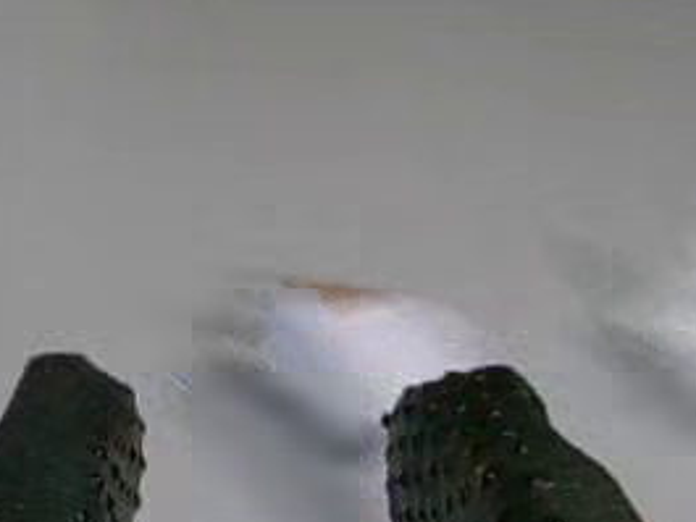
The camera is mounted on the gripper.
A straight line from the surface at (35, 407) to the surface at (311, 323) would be 19 centimetres long.
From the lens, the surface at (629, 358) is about 30 centimetres away.
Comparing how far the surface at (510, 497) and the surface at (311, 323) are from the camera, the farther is the surface at (311, 323).
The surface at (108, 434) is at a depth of 8 centimetres.
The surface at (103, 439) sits 8 centimetres from the camera.
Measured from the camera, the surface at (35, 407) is 8 centimetres away.
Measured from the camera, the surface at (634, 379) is 29 centimetres away.
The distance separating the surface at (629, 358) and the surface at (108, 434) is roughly 24 centimetres.
